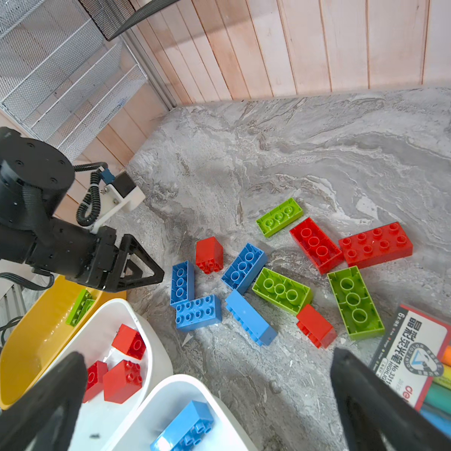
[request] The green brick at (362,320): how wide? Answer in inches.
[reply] About 1.3 in.
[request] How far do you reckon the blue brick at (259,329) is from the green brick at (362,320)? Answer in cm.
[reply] I get 10.4 cm.
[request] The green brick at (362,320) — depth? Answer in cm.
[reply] Around 25.3 cm.
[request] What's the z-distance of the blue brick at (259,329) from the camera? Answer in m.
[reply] Somewhere near 0.282 m.
